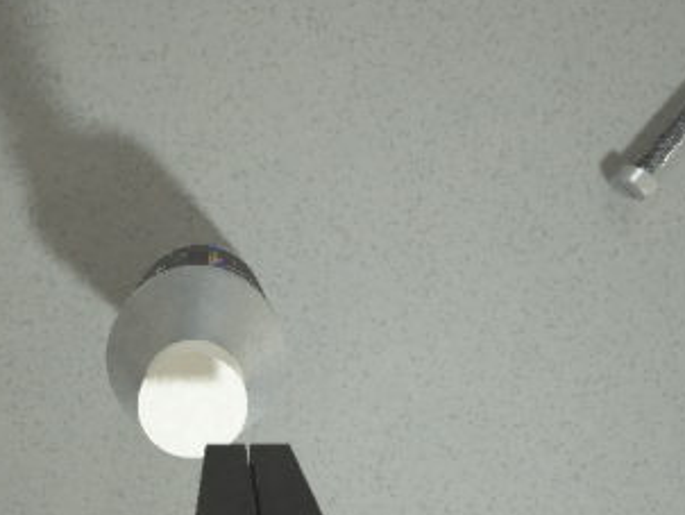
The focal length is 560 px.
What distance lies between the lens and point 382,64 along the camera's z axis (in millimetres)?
285

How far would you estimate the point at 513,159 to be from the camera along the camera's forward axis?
30.7 cm

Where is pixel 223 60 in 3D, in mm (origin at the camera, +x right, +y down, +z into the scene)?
(-60, -96, 266)

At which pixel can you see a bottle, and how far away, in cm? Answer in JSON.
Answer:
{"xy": [196, 370], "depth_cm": 14.7}

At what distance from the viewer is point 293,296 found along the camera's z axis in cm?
29.0

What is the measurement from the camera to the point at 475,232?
1.010 feet

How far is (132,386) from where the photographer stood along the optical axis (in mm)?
168

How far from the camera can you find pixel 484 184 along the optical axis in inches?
12.03

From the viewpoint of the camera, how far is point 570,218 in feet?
1.05

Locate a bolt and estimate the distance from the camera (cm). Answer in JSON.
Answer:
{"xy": [665, 144], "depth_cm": 31.0}

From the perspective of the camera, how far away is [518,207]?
0.31 metres

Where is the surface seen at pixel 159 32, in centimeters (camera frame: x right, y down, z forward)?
(-8.9, -10.8, 25.7)
